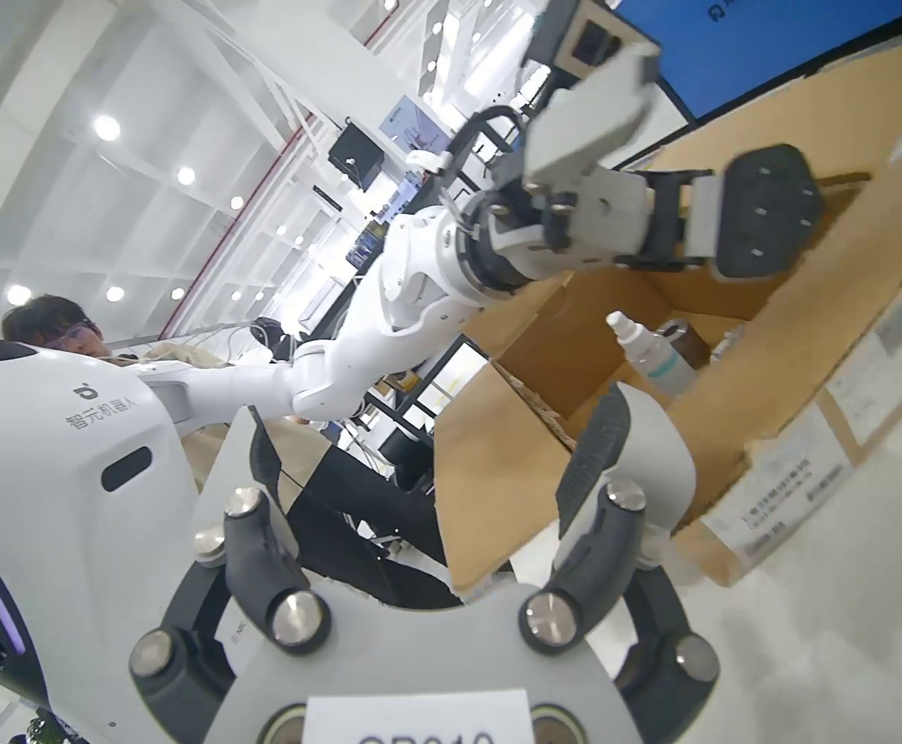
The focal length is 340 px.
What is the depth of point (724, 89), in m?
1.972
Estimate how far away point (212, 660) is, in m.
0.067
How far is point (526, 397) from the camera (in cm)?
36.8
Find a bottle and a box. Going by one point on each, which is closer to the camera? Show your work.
Bottle: at (650, 352), depth: about 32.1 cm
Box: at (550, 342), depth: about 48.6 cm
Compare the depths: 32.1 < 48.6
Answer: bottle
